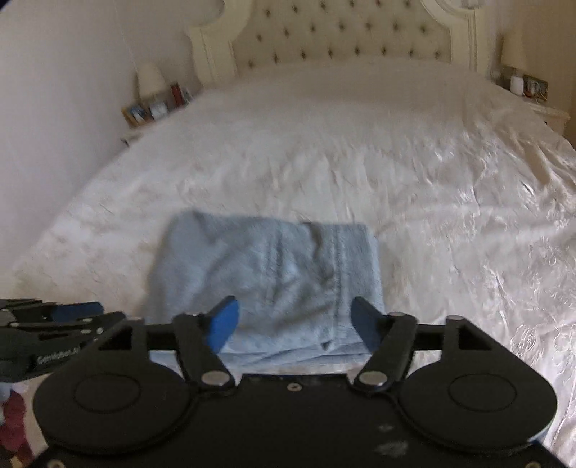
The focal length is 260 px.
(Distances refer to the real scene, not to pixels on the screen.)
Q: Between the spot at 281,147 and the spot at 392,18, how far is it?
A: approximately 53.2 in
Q: please estimate depth for the spot at 273,172
A: approximately 21.4 in
Q: Let me know the depth of the spot at 209,284.
A: approximately 12.0 in
